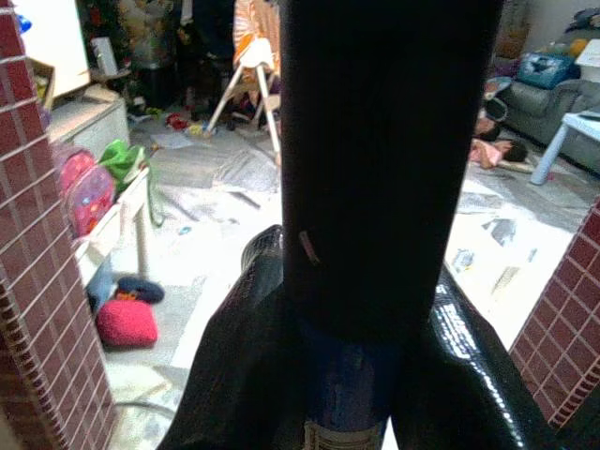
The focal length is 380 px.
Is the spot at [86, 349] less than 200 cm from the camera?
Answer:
Yes.
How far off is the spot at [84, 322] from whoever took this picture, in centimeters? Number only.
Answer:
66.3
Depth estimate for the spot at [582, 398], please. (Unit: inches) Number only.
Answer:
25.2
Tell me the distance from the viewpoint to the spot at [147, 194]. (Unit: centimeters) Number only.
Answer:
107.6
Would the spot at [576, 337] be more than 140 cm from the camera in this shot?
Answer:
No.
